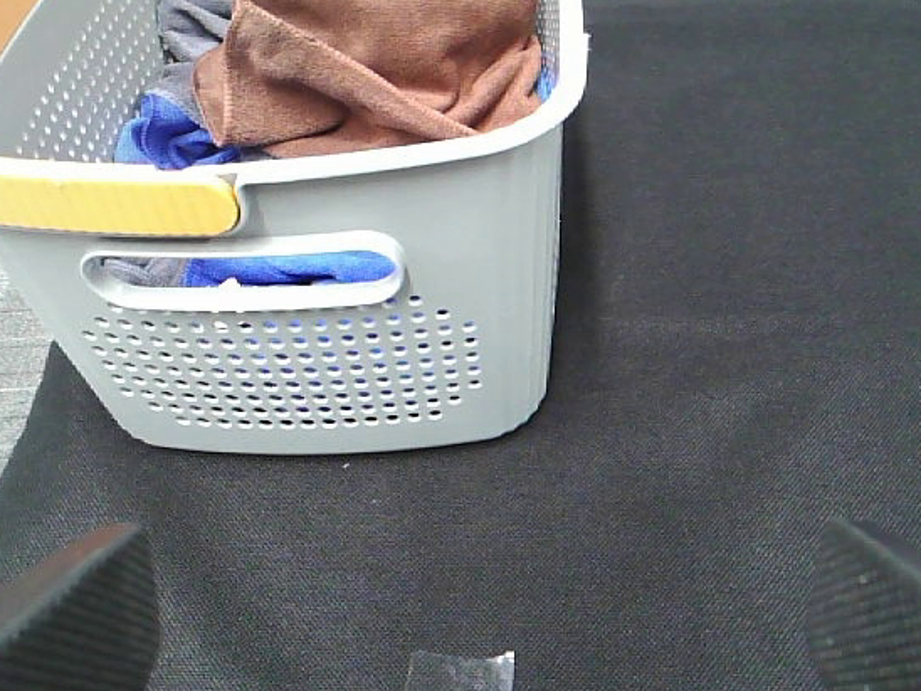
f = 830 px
**Should you shift left or right to be lined up with the towel near [310, 73]?
Options: right | left**
left

**Tell me how much farther the gripper must advance to line up with the towel near [310, 73].
Options: 0.24 m | 0.16 m | 0.36 m**
0.36 m

